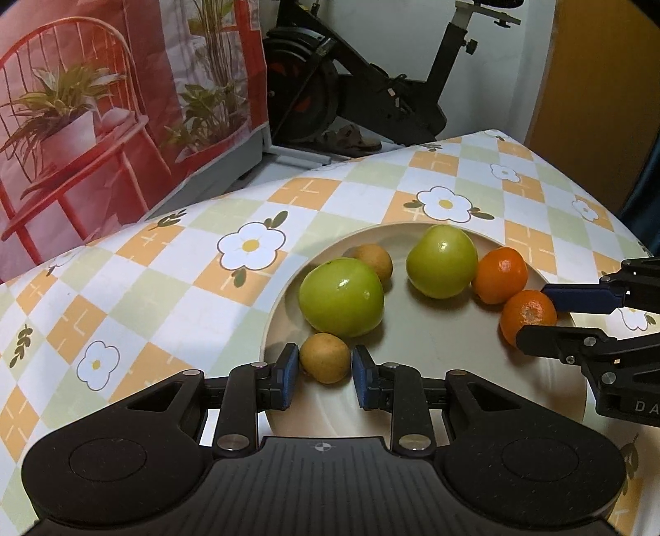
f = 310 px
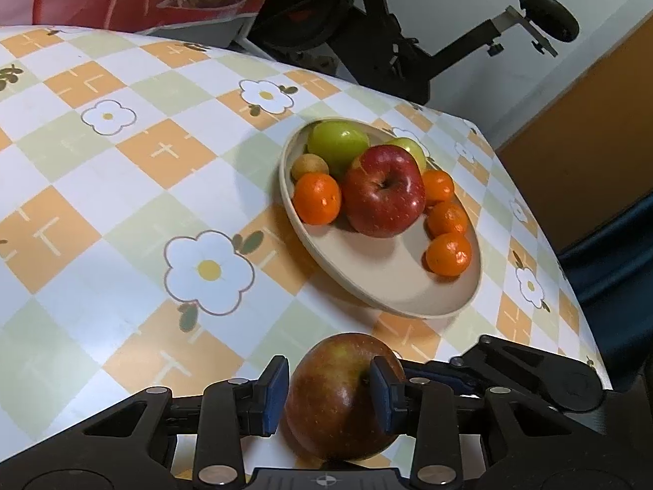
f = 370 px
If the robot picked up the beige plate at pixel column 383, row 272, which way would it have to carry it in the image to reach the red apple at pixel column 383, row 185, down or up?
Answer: up
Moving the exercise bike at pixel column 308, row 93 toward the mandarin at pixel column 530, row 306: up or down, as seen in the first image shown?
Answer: down
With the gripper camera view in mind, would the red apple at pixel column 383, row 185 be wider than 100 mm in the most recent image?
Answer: no
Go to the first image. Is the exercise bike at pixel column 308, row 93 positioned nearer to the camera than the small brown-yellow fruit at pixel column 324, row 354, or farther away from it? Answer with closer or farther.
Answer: farther
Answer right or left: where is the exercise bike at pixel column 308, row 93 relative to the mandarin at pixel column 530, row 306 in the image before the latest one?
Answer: left
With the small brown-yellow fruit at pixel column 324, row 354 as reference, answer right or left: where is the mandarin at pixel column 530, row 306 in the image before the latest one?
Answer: right
